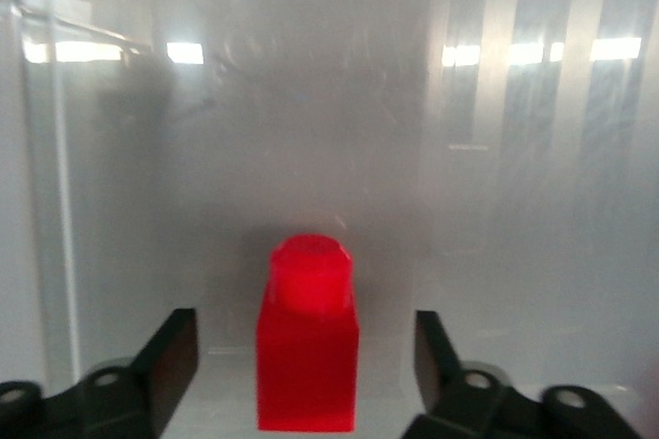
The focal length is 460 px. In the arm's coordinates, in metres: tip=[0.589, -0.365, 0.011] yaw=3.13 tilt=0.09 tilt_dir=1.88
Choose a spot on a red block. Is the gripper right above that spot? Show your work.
Red block: at (308, 381)
Where the gripper would land: (305, 345)
Error right in the image ~ 0.002 m
Error up in the image ~ 0.006 m (measured parallel to the ground, though from here the point appears below the landing spot)
Image right, in the arm's axes = (cos(yaw), sin(yaw)) = (cos(3.13), sin(3.13)) = (-1.000, 0.012)
Image up, in the arm's axes = (-sin(yaw), cos(yaw)) = (-0.012, -1.000)
Move = error right * image right + error up * image up = 0.002 * (-1.000, 0.012) + 0.006 * (-0.012, -1.000) = (-0.002, -0.006) m
New position = tip + move = (0.589, -0.365) + (-0.002, -0.006) = (0.587, -0.371) m
Distance to move = sqrt((-0.002)**2 + (-0.006)**2) = 0.006 m
Lined up (within 0.02 m)? 0.006 < 0.02, so yes
